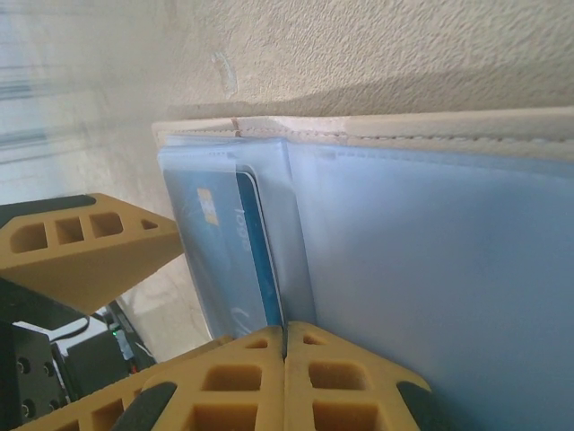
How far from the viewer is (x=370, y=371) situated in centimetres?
6.8

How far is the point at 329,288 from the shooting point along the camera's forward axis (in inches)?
3.51

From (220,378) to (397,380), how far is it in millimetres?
35

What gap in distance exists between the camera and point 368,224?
0.07 m

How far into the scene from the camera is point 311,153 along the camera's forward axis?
8.1cm

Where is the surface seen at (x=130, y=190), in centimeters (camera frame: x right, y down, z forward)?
(-10.0, -1.5, 22.7)

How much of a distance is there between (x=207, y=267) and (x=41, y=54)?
35.0cm

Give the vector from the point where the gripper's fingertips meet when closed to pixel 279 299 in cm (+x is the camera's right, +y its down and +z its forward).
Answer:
(-0.2, -1.0, 0.4)

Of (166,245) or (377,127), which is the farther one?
(166,245)

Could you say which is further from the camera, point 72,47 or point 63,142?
point 63,142

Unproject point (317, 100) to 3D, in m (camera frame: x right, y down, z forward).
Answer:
(0.007, -0.025, 0.077)

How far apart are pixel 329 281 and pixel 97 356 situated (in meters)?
0.40

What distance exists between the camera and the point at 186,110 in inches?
5.09

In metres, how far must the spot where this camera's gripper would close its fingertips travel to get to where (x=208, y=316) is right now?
0.05

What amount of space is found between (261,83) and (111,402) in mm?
93

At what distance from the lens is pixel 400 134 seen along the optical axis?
0.06m

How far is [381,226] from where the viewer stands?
0.07 m

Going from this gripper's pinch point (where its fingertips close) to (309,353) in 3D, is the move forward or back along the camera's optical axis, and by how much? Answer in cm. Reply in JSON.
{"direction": "back", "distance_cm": 1.9}

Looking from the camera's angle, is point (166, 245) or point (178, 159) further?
point (166, 245)

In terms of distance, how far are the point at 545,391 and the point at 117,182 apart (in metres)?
0.26

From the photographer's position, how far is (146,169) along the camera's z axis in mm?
188

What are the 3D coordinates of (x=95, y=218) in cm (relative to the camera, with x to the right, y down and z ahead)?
(-7.1, 0.2, 13.1)

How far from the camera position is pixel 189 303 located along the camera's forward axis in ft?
0.65

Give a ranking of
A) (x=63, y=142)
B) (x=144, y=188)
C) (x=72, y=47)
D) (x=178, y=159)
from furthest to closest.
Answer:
(x=63, y=142) → (x=72, y=47) → (x=144, y=188) → (x=178, y=159)

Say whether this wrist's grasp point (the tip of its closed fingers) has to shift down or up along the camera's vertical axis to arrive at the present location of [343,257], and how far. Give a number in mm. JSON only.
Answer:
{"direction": "up", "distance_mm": 24}

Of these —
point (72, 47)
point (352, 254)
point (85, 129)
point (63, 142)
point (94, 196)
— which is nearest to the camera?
point (352, 254)

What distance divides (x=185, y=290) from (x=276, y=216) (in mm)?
128
